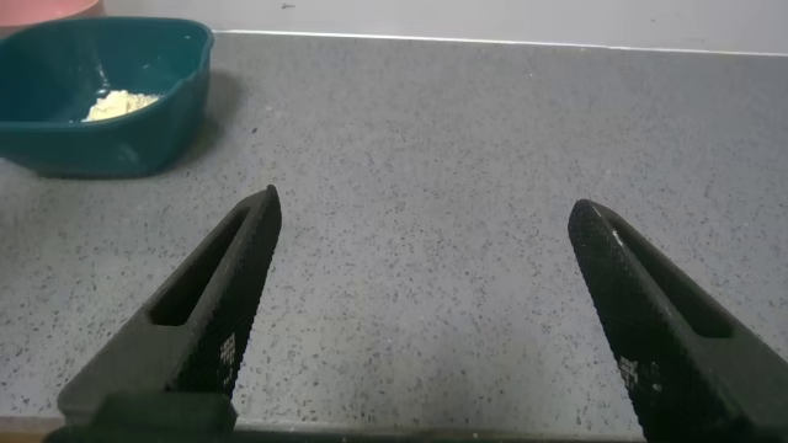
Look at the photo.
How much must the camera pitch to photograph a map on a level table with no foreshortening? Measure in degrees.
~43°

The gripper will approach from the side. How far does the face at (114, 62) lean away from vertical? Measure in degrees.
~20°

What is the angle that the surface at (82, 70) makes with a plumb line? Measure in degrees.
~17°

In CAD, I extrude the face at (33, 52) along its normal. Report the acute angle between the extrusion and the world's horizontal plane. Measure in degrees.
~25°

